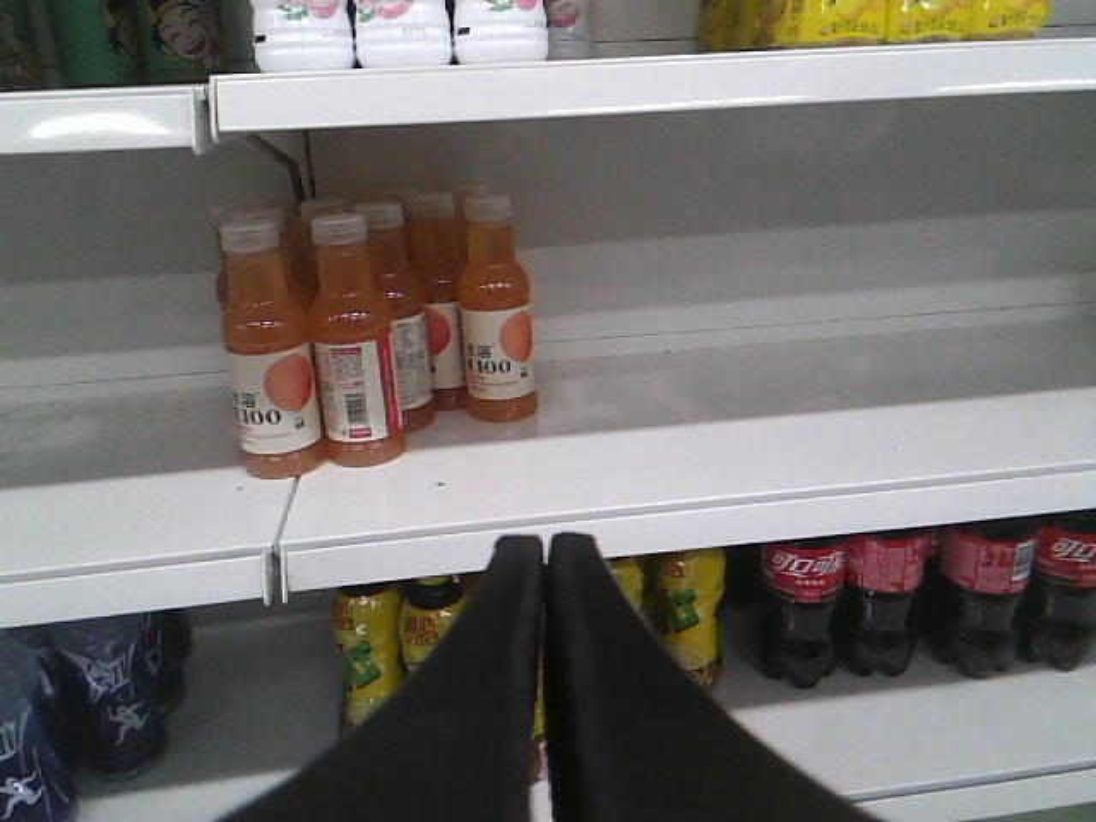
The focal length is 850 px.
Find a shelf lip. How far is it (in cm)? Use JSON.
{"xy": [937, 69], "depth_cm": 51.6}
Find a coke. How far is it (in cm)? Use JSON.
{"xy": [805, 569], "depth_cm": 80.4}
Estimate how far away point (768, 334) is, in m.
0.947
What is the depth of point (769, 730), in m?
0.808
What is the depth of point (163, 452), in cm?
73.1
